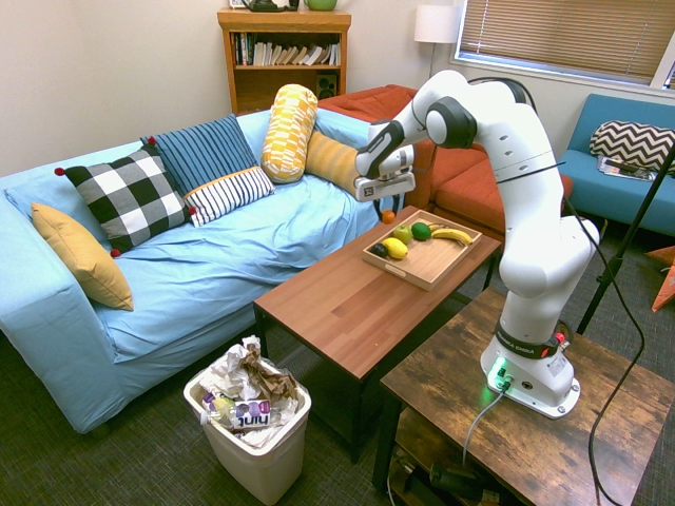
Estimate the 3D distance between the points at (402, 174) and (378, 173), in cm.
18.9
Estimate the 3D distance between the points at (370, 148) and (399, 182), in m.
0.27
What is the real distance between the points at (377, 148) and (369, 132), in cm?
17.0
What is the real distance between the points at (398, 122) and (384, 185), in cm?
35.6
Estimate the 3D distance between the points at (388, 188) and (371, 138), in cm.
18.6
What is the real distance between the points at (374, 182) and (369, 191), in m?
0.03
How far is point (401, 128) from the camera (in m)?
1.03
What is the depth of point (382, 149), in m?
1.11
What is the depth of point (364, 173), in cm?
121.2
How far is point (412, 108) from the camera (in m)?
1.01
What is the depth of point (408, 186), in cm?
140.0
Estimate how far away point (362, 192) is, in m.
1.37
